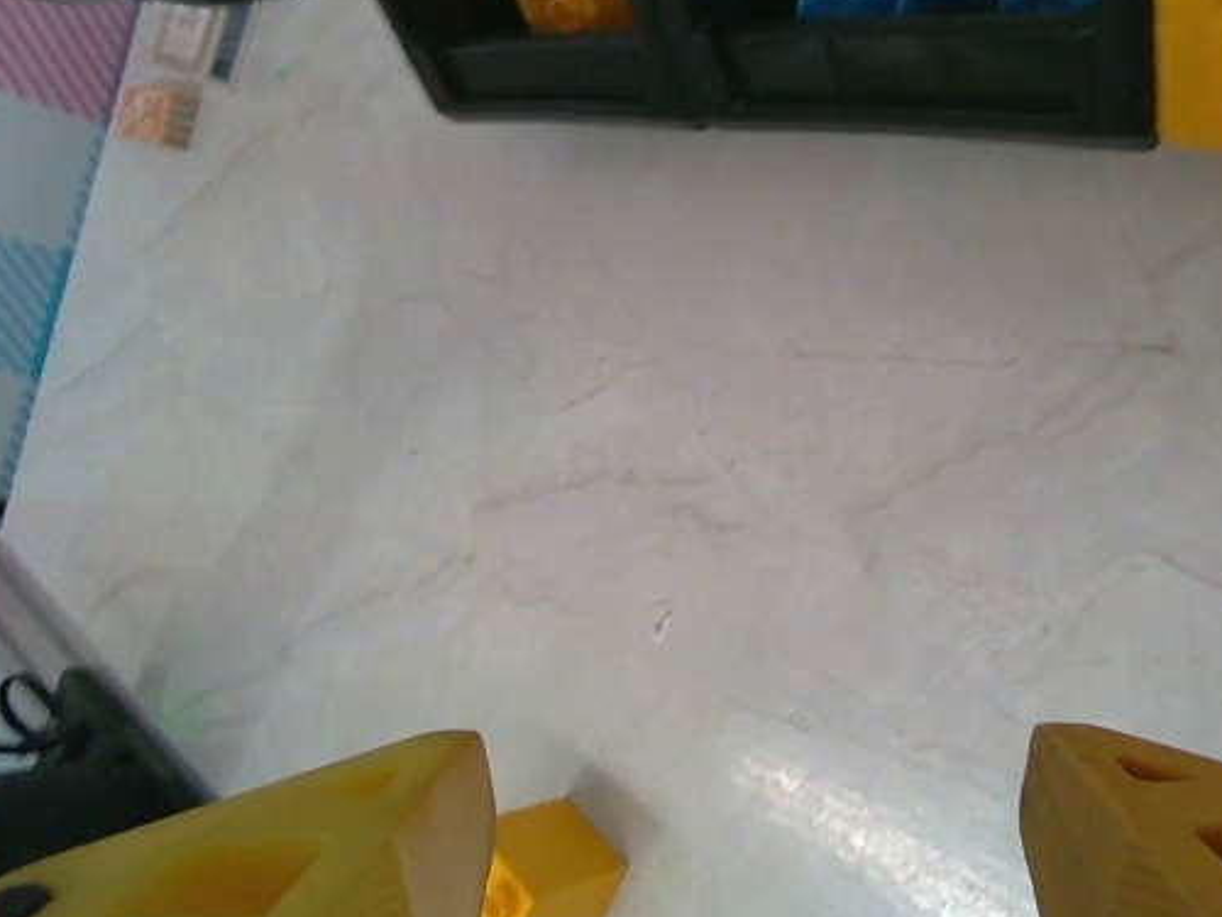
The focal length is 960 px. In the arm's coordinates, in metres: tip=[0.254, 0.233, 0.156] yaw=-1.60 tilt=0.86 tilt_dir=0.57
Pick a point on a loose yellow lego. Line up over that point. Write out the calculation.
Loose yellow lego: at (543, 888)
Going straight down, the gripper lands at: (1114, 690)
Offset right in the image ≈ -0.145 m
Offset up in the image ≈ -0.054 m
Image right, in the arm's axes = (cos(yaw), sin(yaw)) = (cos(-1.60), sin(-1.60)) = (-0.029, -1.000)
Image up, in the arm's axes = (-sin(yaw), cos(yaw)) = (1.000, -0.029)
Move = offset right * image right + offset up * image up = -0.145 * (-0.029, -1.000) + (-0.054) * (1.000, -0.029) = (-0.050, 0.147) m
Target = tip + move = (0.254, 0.233) + (-0.050, 0.147) = (0.204, 0.380) m
Length of the move = sqrt((-0.050)^2 + 0.147^2) = 0.155 m
Lined up already (within 0.02 m)? 0.155 >= 0.02, so no
